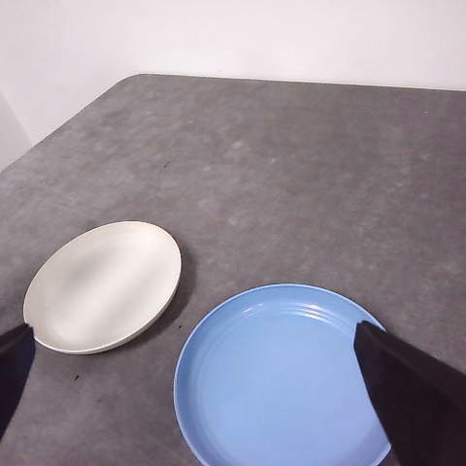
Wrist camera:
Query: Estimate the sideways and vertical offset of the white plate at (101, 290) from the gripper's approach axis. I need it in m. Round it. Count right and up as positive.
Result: [-0.12, -0.20]
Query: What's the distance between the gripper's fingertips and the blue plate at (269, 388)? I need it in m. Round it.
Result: 0.31
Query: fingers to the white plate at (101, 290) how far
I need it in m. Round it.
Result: 0.45
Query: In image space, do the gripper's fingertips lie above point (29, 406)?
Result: yes
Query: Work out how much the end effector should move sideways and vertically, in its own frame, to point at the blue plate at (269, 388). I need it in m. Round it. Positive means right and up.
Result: [0.07, -0.21]
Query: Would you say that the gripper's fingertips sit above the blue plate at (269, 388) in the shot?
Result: yes
